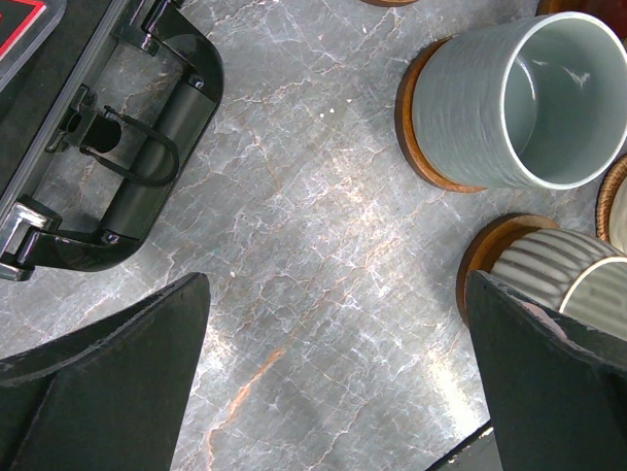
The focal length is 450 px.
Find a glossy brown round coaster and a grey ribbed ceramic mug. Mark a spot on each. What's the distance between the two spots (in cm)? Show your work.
Glossy brown round coaster: at (419, 164), depth ≈ 30.3 cm
Grey ribbed ceramic mug: at (523, 100), depth ≈ 31.4 cm
Gap across the image ≈ 8.9 cm
Depth gap = 31.4 − 30.3 = 1.1 cm
Straight-line distance = √(gap across the image² + depth gap²) = √(8.9² + 1.1²) = 9.0 cm
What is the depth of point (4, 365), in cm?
7.7
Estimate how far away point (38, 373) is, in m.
0.069
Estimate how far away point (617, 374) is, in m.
0.069
